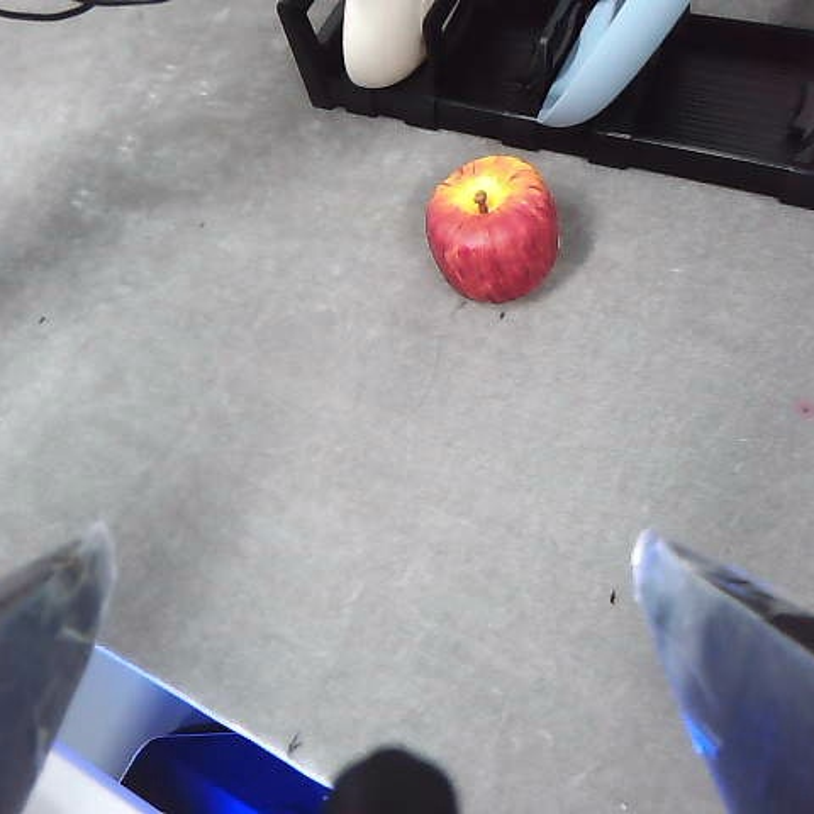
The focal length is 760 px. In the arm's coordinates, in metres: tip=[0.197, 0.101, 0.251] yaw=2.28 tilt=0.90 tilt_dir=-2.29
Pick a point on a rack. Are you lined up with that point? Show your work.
Rack: at (706, 100)
Where the gripper would land if lowered vertically: (470, 727)
Gap right in the picture: about 0.160 m
Gap up in the picture: about 0.341 m
Picture right, in the arm's axes = (cos(yaw), sin(yaw)) = (cos(2.28), sin(2.28)) = (-0.651, 0.759)
Picture up, in the arm's axes = (-sin(yaw), cos(yaw)) = (-0.759, -0.651)
Move = gap right * picture right + gap up * picture up = 0.160 * (-0.651, 0.759) + 0.341 * (-0.759, -0.651) = (-0.363, -0.101) m
New position = tip + move = (0.197, 0.101) + (-0.363, -0.101) = (-0.166, 0.000) m
Distance to move = sqrt((-0.363)^2 + (-0.101)^2) = 0.377 m
Lined up (within 0.02 m)? 0.377 >= 0.02, so no
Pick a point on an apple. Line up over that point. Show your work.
Apple: at (494, 228)
Where the gripper would land if lowered vertically: (470, 727)
Gap right in the picture: about 0.028 m
Gap up in the picture: about 0.222 m
Picture right, in the arm's axes = (cos(yaw), sin(yaw)) = (cos(2.28), sin(2.28)) = (-0.651, 0.759)
Picture up, in the arm's axes = (-sin(yaw), cos(yaw)) = (-0.759, -0.651)
Move = gap right * picture right + gap up * picture up = 0.028 * (-0.651, 0.759) + 0.222 * (-0.759, -0.651) = (-0.187, -0.123) m
New position = tip + move = (0.197, 0.101) + (-0.187, -0.123) = (0.010, -0.022) m
Distance to move = sqrt((-0.187)^2 + (-0.123)^2) = 0.224 m
Already lined up (within 0.02 m)? 0.224 >= 0.02, so no
